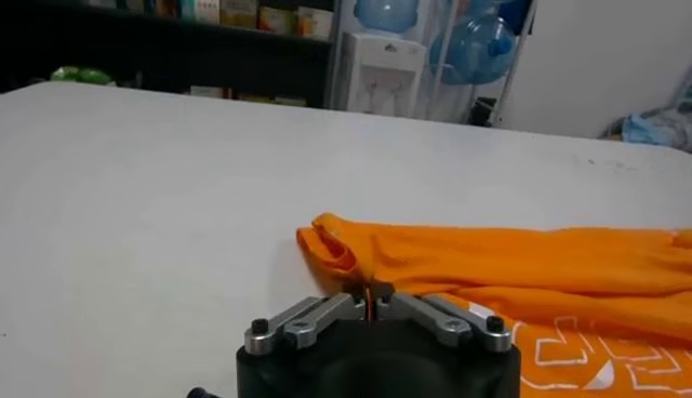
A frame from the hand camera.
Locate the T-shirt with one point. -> (507,260)
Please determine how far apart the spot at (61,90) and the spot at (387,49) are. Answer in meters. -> 1.129
